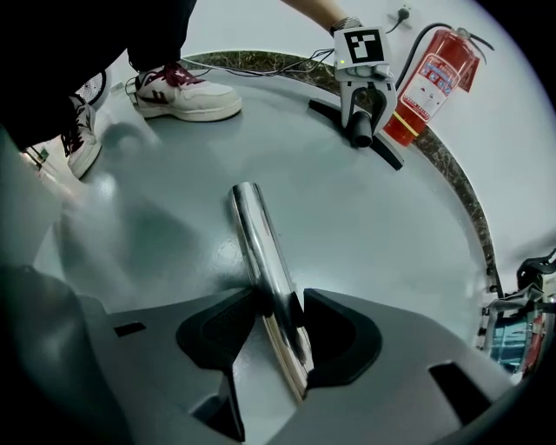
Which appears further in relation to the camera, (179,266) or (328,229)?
(328,229)

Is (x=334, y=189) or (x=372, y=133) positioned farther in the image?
(x=372, y=133)

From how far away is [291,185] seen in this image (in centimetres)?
16.6

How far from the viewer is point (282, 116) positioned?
227 mm

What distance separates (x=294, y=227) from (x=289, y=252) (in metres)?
0.03

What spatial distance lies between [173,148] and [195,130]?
0.171 ft

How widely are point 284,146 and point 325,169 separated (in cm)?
7.4

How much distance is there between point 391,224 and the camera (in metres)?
0.17

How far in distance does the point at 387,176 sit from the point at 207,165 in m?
0.33

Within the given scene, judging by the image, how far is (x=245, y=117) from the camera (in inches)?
8.23

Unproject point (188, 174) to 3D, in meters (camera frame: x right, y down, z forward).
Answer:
(-0.122, -0.067, 0.150)

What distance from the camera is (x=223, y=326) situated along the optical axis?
0.06 m

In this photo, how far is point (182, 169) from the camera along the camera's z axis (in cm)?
15.1

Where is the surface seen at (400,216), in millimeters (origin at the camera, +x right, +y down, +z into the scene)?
(217, -13, 184)

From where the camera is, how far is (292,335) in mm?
83

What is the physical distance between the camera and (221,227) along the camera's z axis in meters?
0.14

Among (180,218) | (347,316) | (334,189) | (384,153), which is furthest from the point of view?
(384,153)

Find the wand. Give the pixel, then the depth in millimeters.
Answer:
(253, 227), 108 millimeters
